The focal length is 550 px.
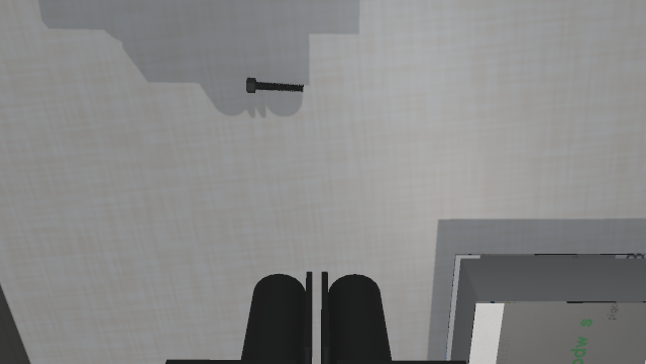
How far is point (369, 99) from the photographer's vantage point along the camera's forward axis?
196 millimetres

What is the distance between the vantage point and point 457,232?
216 mm

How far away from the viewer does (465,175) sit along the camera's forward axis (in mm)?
206

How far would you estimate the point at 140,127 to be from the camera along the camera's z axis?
0.200m

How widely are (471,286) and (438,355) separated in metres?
0.052

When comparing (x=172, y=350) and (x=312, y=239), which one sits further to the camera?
(x=172, y=350)

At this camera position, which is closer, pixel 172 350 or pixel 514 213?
pixel 514 213

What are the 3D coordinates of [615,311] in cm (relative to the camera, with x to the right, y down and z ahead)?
(10.0, 4.5, 19.0)

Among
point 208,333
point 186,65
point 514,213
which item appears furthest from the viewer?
point 208,333

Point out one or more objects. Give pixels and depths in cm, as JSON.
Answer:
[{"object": "bolt", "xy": [271, 86], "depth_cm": 19.1}]

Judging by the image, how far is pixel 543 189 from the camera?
20.8cm

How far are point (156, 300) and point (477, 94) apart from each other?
151mm

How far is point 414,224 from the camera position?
0.215 metres

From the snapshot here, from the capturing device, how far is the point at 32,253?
221 millimetres

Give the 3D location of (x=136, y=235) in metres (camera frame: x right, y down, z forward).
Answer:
(-0.073, 0.021, 0.217)

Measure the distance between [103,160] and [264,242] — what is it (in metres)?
0.068

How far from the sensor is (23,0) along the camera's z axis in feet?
0.602

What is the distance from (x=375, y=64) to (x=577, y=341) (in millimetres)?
120
